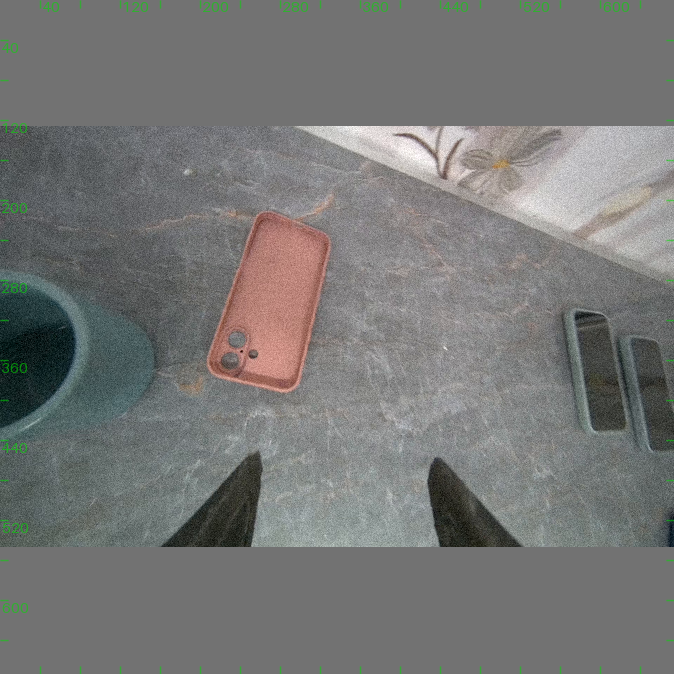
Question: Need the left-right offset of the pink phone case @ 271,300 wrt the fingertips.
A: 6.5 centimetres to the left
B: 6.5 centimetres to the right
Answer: A

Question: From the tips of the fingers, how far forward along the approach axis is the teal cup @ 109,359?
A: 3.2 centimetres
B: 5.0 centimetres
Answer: B

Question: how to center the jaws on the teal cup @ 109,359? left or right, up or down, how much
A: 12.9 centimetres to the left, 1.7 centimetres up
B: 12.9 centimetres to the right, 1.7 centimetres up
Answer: A

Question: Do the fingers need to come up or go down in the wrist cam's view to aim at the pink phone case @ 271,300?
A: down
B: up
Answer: B

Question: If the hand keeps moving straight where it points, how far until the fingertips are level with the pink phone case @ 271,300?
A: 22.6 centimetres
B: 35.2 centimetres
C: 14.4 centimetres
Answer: C

